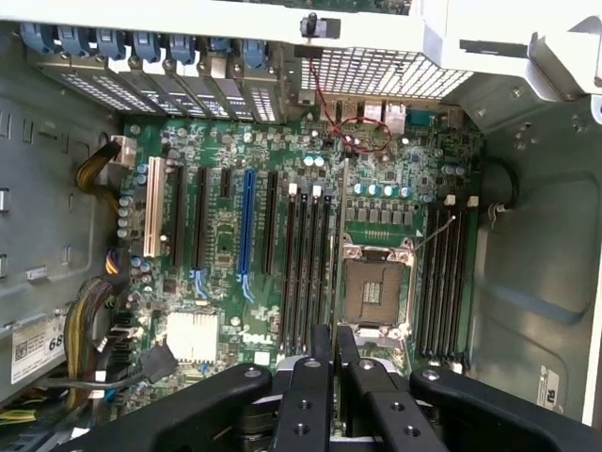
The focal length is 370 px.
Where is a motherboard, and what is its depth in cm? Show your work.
Location: (261, 233)
Opposite edges: (129, 265), (473, 253)
Apparent size = √((473 - 129)² + (265 - 253)²) = 344 px
Actual size ≈ 30.6 cm
Depth = focal length · actual size / apparent size = 370 · 30.6 / 344 = 32.9 cm
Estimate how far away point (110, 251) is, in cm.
30.1
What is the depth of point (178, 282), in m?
0.330
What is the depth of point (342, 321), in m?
0.333
